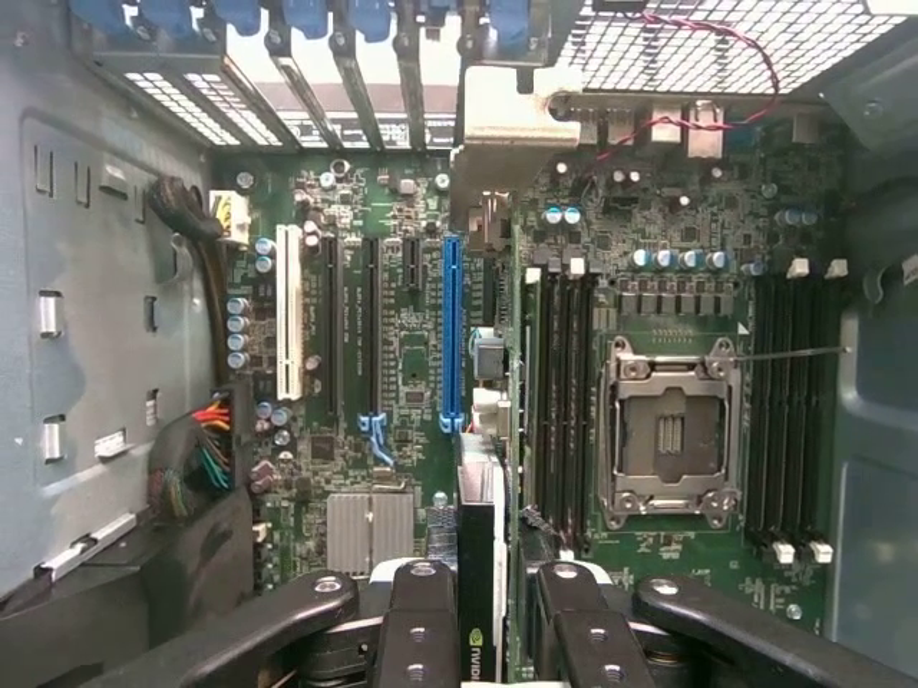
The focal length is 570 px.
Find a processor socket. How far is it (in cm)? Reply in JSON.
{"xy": [667, 433], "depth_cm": 29.8}
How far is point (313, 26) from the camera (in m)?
0.17
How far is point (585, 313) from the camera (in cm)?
29.1
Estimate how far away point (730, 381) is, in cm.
29.7
